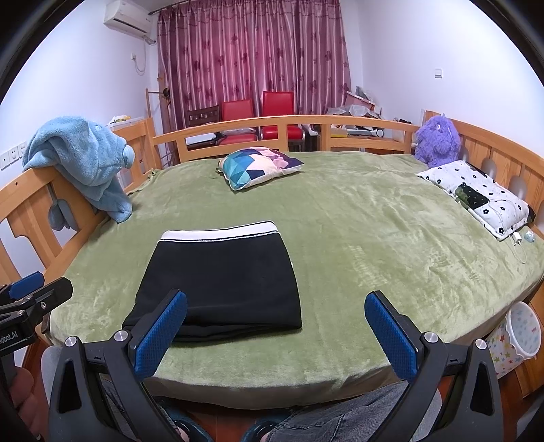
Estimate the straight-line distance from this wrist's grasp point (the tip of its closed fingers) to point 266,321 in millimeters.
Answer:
224

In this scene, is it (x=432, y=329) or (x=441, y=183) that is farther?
(x=441, y=183)

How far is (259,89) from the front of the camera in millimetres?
2077

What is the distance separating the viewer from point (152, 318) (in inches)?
3.08

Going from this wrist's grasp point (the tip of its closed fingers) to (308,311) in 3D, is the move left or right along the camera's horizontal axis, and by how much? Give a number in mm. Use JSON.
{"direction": "right", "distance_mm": 61}

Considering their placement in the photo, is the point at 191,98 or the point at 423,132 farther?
the point at 191,98

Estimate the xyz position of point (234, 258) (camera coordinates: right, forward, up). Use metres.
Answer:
(-0.087, 0.430, -0.055)

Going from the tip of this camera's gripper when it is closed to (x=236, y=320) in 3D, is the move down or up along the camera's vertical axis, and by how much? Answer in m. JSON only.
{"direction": "down", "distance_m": 0.108}

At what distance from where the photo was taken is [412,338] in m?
0.065

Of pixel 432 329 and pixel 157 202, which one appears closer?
pixel 432 329

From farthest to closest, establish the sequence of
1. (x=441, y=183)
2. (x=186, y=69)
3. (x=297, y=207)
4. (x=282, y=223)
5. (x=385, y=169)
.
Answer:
(x=186, y=69), (x=385, y=169), (x=441, y=183), (x=297, y=207), (x=282, y=223)

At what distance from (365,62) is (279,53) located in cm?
111.1

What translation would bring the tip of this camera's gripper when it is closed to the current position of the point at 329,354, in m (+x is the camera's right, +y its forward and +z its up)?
(0.088, 0.171, -0.169)

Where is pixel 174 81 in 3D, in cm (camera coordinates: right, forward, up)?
(-127.3, 189.8, 188.9)

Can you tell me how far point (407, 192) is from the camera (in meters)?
0.786

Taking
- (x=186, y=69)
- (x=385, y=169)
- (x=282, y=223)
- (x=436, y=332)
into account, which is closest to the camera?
(x=436, y=332)

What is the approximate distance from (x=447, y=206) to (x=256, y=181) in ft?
2.776

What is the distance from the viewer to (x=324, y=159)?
1.144m

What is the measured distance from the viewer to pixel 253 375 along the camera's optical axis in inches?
11.08

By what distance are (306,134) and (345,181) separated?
1302 mm

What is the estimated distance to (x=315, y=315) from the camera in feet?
1.200

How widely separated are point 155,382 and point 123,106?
7.526 ft

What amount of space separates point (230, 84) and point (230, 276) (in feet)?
8.220

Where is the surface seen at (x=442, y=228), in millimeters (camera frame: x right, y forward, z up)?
(569, 551, 12)

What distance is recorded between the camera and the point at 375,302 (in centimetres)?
9.7

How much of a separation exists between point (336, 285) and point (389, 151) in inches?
51.78

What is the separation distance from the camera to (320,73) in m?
2.018
